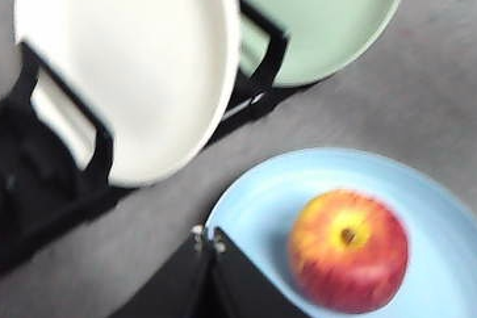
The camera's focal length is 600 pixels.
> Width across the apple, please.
It measures about 6.9 centimetres.
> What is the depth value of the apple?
That's 34.5 centimetres.
